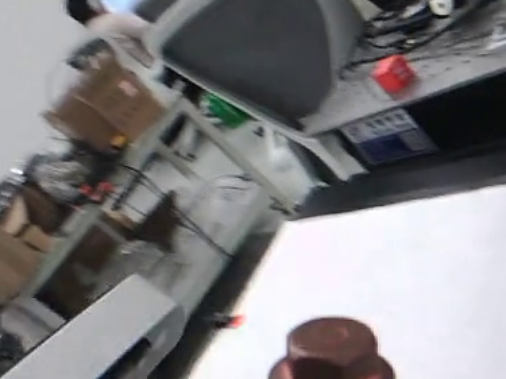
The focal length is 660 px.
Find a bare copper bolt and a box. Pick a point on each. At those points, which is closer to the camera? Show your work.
Bare copper bolt: pixel (333, 372), depth ≈ 9.5 cm
Box: pixel (108, 105), depth ≈ 243.0 cm
Comparison: 9.5 < 243.0
Closer to the camera: bare copper bolt
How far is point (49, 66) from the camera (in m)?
3.94
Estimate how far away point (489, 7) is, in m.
0.75
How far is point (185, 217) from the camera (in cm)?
286.0
